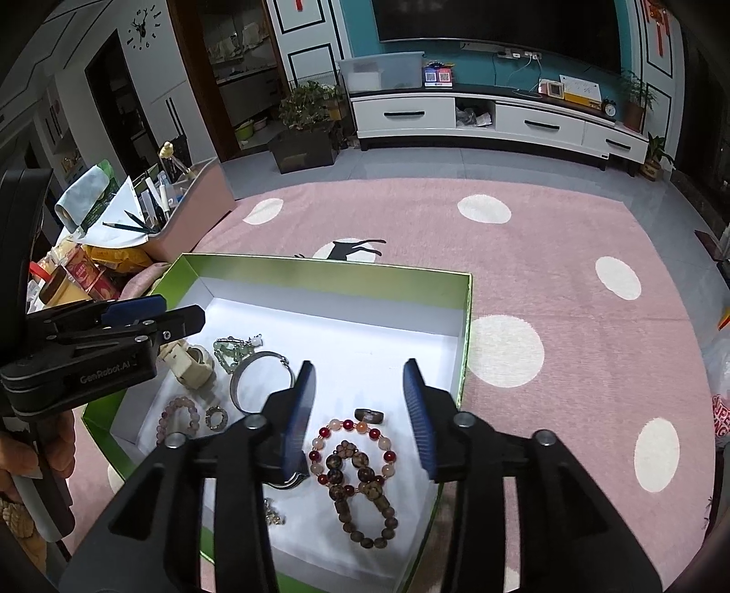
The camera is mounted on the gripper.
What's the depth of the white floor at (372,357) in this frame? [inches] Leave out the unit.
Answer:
8.7
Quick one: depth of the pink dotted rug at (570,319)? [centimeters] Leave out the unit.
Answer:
20.5
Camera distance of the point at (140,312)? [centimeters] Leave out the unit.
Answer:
16.2
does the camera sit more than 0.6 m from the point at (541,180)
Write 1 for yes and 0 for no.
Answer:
1
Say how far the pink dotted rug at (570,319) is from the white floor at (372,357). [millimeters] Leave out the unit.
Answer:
186
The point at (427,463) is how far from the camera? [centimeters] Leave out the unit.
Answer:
7.1
